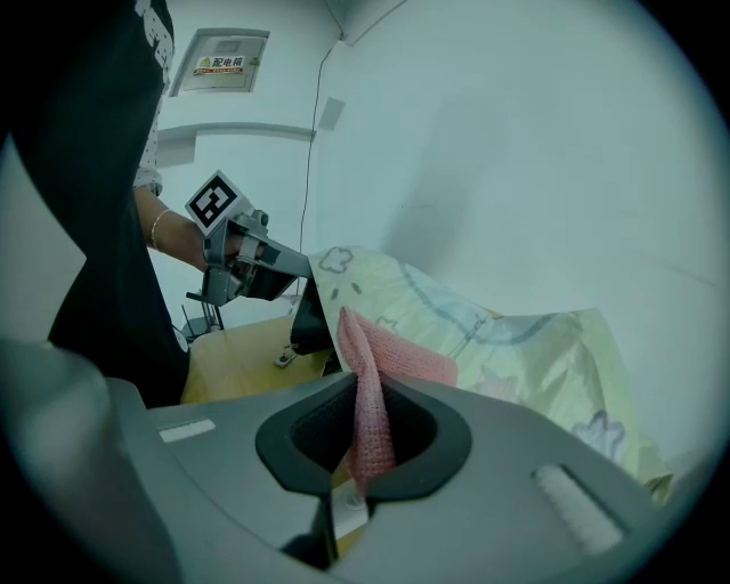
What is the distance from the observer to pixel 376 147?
59.1 cm

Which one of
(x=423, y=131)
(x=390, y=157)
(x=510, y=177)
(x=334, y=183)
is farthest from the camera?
(x=334, y=183)

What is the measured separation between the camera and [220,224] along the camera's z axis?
14.0 cm

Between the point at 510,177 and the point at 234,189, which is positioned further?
the point at 510,177

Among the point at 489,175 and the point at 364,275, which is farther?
the point at 489,175

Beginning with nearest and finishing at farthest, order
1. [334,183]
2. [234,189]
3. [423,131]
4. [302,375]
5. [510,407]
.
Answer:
[510,407]
[234,189]
[302,375]
[423,131]
[334,183]

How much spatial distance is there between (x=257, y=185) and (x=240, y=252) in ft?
2.984

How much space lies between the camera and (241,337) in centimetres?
25.2

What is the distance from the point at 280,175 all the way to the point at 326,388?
109.6 centimetres

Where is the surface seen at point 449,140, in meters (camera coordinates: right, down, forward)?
(0.234, -0.416, 0.370)

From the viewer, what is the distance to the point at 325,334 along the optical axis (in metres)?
0.168

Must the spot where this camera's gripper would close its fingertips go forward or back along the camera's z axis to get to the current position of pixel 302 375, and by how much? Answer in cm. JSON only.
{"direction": "forward", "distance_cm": 9.6}

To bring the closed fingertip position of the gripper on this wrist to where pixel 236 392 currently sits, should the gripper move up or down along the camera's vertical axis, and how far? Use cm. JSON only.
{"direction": "down", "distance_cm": 7.8}

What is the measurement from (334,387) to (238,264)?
17.7 cm

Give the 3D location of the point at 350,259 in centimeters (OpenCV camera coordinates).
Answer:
(-1.9, -3.2, 19.5)

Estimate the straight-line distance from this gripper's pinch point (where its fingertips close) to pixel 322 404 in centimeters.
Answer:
4.3

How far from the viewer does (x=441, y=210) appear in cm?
45.4

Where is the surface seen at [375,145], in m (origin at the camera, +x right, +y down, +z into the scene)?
(0.035, -0.587, 0.590)

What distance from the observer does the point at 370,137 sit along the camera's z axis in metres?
0.605

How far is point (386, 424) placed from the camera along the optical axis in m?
0.078

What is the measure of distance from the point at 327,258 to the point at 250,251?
8.7 centimetres

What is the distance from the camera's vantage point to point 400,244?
0.607 m

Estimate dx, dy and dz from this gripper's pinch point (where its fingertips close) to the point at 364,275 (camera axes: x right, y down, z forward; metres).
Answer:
(0.004, -0.066, 0.079)

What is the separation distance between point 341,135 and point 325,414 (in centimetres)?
113.1

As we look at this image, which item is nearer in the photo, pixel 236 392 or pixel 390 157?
pixel 236 392

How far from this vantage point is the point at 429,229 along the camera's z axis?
503 mm

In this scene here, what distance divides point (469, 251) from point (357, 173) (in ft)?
2.020
